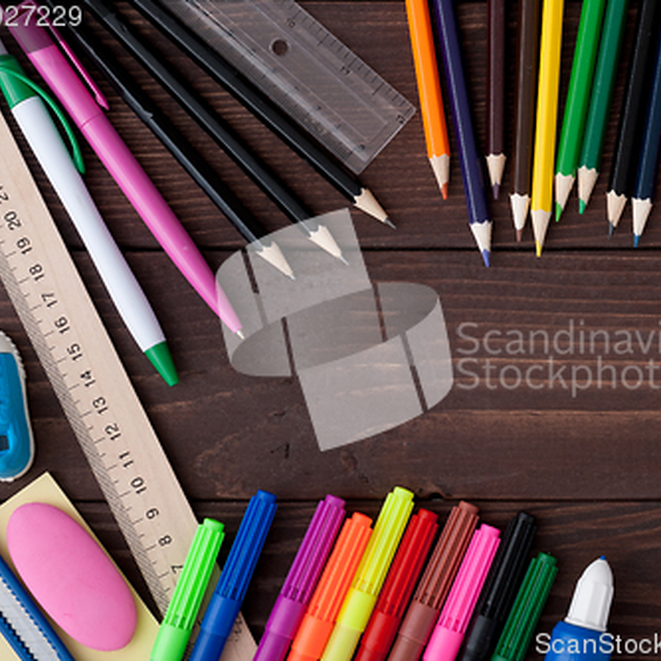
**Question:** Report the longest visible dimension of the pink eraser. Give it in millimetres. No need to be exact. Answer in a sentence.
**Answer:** Based on the photo, the length of the pink eraser is estimated at 60 millimetres.

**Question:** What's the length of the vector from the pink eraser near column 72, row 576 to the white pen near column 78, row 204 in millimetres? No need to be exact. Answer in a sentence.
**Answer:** The distance from the pink eraser near column 72, row 576 to the white pen near column 78, row 204 is 130 millimetres.

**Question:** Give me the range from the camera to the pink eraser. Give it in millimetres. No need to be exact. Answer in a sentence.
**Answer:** Relative to the camera, the pink eraser sits at a depth of 328 millimetres.

